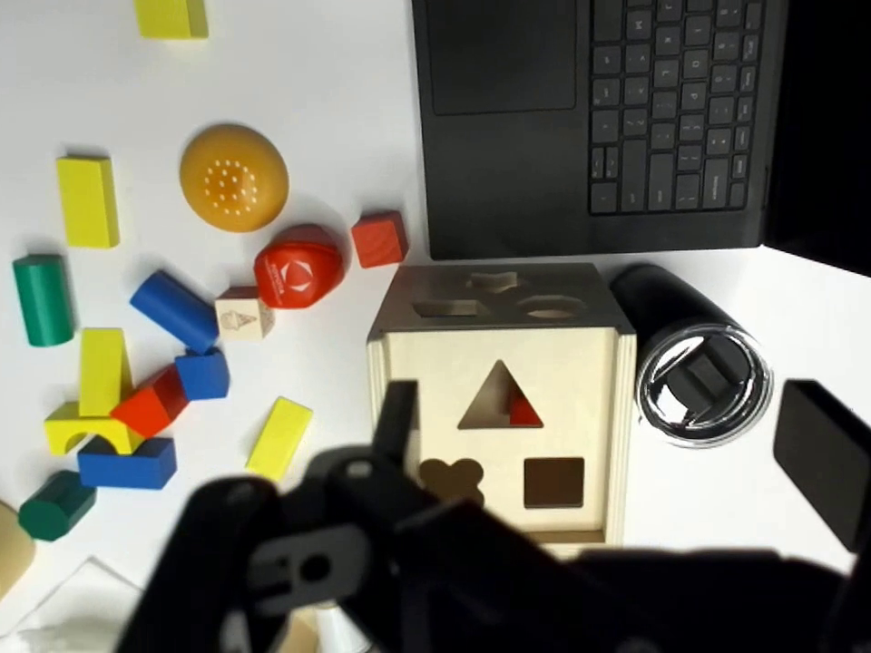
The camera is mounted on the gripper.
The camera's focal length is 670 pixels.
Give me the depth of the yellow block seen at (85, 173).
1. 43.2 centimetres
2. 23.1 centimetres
1
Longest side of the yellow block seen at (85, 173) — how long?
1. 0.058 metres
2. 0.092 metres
1
